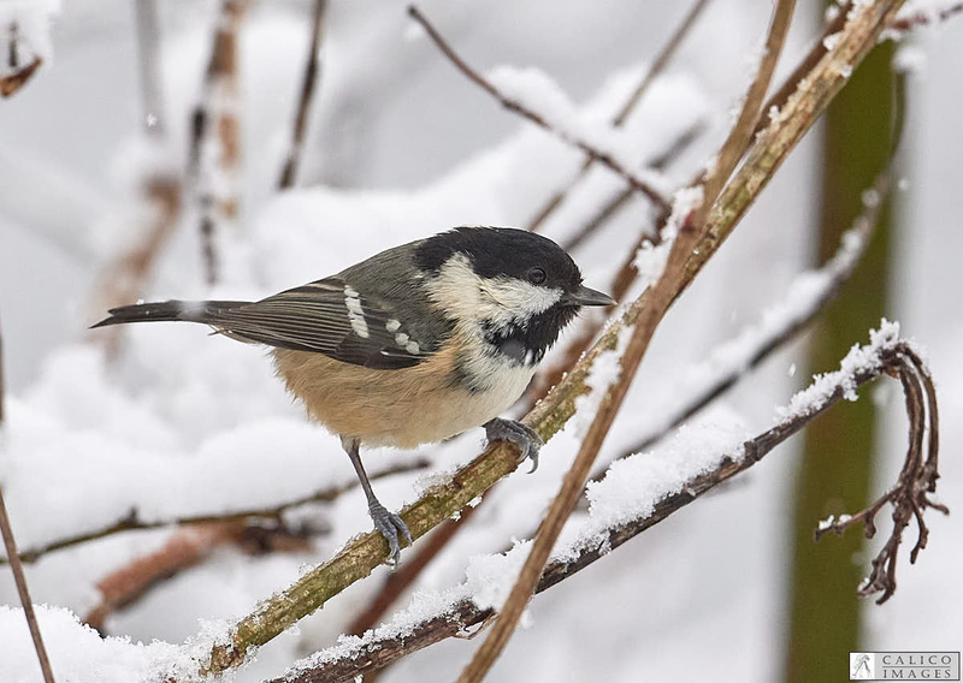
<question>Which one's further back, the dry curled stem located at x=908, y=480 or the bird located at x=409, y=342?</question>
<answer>The bird.</answer>
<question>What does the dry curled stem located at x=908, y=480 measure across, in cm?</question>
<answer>~1.9 centimetres.</answer>
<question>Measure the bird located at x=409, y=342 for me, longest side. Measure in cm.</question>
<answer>~10.9 centimetres.</answer>
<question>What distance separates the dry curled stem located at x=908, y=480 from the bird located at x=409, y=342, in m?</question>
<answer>~0.122 metres.</answer>
